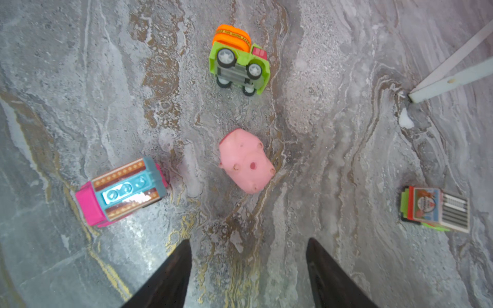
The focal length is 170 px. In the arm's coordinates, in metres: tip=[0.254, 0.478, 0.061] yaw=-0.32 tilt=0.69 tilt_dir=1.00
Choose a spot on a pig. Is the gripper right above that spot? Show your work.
Pig: pixel (246, 160)
Going straight down, the gripper lands at: (236, 231)
Error right in the picture ~ 0.001 m
Error up in the picture ~ 0.048 m
Picture right, in the arm's axes = (cos(yaw), sin(yaw)) = (cos(-0.32), sin(-0.32)) = (0.949, -0.315)
Picture up, in the arm's axes = (-sin(yaw), cos(yaw)) = (0.315, 0.949)
Move = error right * picture right + error up * picture up = 0.001 * (0.949, -0.315) + 0.048 * (0.315, 0.949) = (0.016, 0.045) m
Target = tip + move = (0.254, 0.478) + (0.016, 0.045) = (0.270, 0.523) m
Distance to move = sqrt(0.016**2 + 0.045**2) = 0.048 m
Lined up (within 0.02 m)? 0.048 >= 0.02, so no
